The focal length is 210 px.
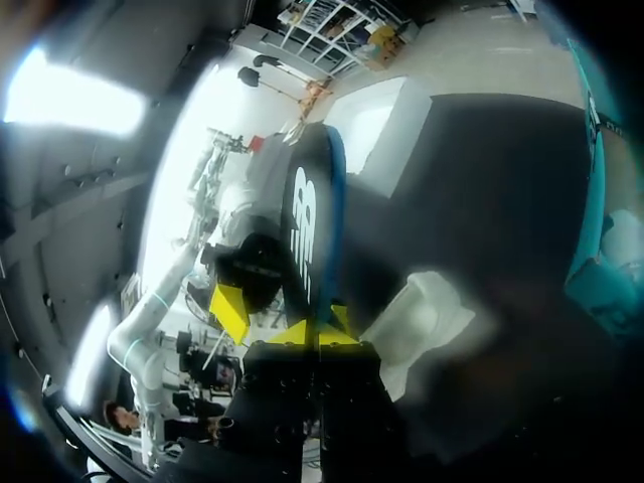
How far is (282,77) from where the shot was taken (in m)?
3.551

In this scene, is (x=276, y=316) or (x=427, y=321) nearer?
(x=427, y=321)

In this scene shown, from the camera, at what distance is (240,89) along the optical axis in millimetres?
3404

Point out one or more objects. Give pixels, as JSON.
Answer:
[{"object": "insole", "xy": [313, 215]}]

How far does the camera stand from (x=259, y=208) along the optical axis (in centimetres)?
30.9

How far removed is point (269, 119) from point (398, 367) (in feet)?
15.591

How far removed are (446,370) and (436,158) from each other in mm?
376

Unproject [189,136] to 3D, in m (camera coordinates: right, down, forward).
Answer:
(-2.601, -2.221, 3.421)

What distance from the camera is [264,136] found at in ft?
13.164

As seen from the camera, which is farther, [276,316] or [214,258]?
[276,316]

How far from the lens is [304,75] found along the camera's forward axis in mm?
3659

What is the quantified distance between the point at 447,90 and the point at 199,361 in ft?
13.151

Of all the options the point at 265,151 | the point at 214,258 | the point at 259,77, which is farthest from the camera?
the point at 259,77

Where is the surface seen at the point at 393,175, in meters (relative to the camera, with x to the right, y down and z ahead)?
(0.167, -0.146, 0.418)

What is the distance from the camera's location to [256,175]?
2.435 m

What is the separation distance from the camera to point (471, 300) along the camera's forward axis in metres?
0.232

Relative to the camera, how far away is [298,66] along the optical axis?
3508mm

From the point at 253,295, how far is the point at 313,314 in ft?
0.411
